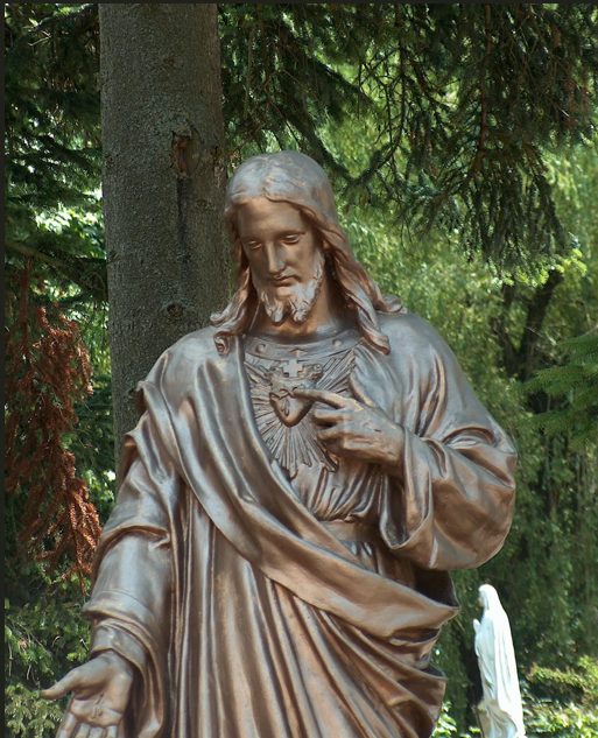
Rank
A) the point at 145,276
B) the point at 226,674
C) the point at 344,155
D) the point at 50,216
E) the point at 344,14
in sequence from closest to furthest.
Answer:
the point at 226,674 < the point at 145,276 < the point at 344,14 < the point at 50,216 < the point at 344,155

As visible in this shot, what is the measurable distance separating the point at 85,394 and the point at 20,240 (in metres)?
2.61

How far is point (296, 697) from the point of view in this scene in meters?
6.92

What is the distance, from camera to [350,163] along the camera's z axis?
81.9ft

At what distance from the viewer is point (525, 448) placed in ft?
94.7

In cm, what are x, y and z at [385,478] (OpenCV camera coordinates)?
(23, 29, 719)

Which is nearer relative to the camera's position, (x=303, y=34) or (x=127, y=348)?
(x=127, y=348)

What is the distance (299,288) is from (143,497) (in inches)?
28.0

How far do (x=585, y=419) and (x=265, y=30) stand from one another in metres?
3.09

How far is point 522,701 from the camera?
30.5 metres

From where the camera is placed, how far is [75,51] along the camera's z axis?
1503cm

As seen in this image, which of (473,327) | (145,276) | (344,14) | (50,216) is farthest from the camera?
(473,327)

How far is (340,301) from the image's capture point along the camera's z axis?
302 inches

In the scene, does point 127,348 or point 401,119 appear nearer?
point 127,348

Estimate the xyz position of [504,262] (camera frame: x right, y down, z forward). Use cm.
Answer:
(120, -62, 1595)

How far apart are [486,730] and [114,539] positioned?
18.7m

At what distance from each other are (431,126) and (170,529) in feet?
27.4

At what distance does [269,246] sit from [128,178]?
4815 millimetres

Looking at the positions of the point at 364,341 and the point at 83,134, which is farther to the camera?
the point at 83,134

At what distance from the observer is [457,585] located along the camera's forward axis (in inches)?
1121

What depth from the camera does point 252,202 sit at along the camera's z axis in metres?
7.30

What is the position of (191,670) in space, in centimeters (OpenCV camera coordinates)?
(-28, 78, 708)

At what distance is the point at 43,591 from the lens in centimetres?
2237
